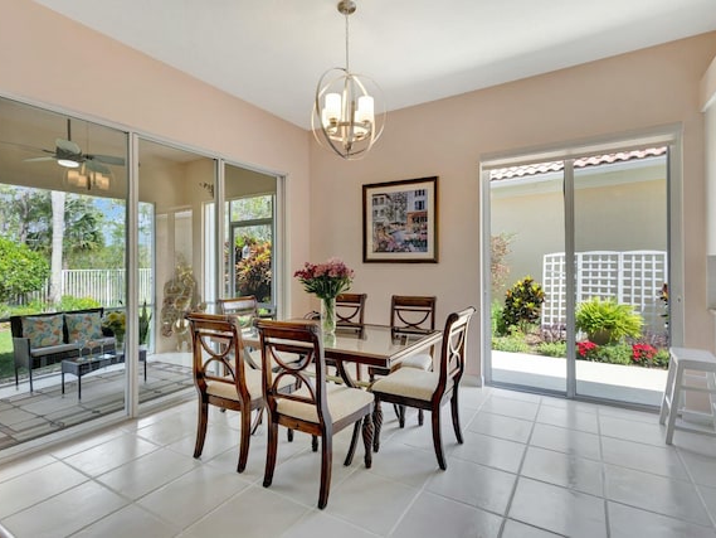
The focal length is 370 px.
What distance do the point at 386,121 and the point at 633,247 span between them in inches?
110

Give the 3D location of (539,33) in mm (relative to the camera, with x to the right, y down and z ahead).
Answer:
(1396, -1810, 2792)

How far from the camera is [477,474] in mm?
2188

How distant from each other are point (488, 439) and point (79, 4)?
4.12 m

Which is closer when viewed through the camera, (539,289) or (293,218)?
(539,289)

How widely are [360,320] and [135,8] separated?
9.59 feet

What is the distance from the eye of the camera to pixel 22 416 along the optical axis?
2610 mm

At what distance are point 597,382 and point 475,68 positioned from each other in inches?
123

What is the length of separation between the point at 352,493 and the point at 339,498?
0.09 metres

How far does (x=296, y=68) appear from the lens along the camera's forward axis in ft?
11.0

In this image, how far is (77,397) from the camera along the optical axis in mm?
2908

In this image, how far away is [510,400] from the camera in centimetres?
340

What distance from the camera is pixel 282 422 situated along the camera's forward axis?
207cm

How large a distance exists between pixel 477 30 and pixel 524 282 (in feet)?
7.54

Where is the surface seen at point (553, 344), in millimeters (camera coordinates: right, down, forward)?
(1925, 744, 3574)

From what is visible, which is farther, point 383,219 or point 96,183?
point 383,219

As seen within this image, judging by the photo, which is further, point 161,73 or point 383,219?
point 383,219

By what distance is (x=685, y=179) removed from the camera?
288cm

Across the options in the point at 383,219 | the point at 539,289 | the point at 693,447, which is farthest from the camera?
the point at 383,219

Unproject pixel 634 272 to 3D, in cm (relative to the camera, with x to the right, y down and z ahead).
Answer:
(246, 3, 321)

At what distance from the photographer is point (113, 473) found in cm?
225

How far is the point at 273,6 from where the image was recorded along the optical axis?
253cm

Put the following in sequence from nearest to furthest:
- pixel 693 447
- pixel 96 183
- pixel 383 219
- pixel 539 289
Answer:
1. pixel 693 447
2. pixel 96 183
3. pixel 539 289
4. pixel 383 219
